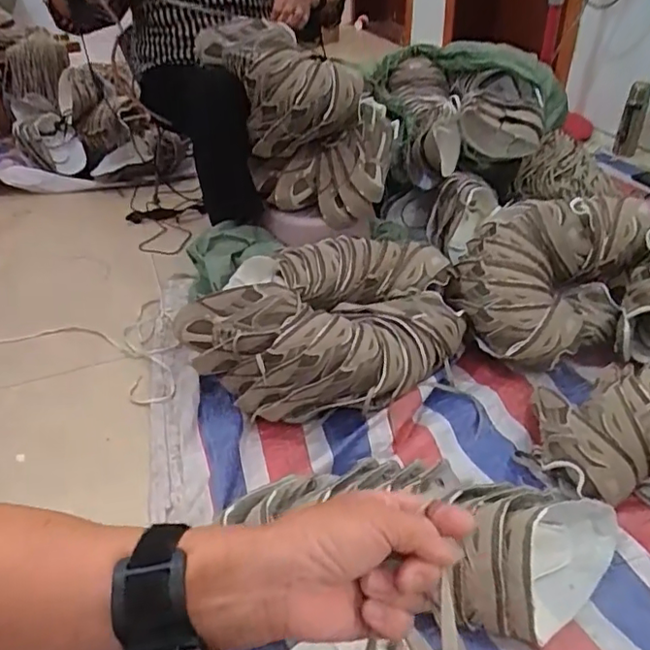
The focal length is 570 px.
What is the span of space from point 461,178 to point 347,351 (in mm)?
696

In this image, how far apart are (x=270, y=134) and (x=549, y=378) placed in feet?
2.439

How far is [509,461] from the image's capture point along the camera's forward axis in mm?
933

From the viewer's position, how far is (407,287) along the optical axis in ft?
3.700

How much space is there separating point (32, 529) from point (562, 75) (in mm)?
2545

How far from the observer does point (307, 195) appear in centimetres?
127.0

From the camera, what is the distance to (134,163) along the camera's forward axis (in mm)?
1880

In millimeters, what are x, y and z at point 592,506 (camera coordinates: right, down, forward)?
(357, 243, 762)

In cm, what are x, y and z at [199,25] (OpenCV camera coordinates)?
(-31.5, -75.0, 142.9)

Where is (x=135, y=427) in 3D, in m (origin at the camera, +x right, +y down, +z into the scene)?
(-0.357, 0.193, 1.075)

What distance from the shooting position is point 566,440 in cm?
84.0

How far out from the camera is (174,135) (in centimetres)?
172.1

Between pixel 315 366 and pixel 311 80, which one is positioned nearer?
pixel 315 366

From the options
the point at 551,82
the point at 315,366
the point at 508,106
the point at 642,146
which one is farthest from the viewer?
the point at 642,146

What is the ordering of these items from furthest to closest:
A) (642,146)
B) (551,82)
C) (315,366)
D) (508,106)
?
(642,146)
(551,82)
(508,106)
(315,366)

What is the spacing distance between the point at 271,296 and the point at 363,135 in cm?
45.6

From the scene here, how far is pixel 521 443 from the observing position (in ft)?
3.284

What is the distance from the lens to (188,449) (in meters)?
0.995

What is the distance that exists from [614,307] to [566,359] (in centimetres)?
13.6

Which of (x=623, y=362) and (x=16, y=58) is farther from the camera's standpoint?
(x=16, y=58)

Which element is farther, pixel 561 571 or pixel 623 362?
pixel 623 362

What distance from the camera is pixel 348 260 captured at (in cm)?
113.7

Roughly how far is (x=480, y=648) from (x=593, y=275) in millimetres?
741
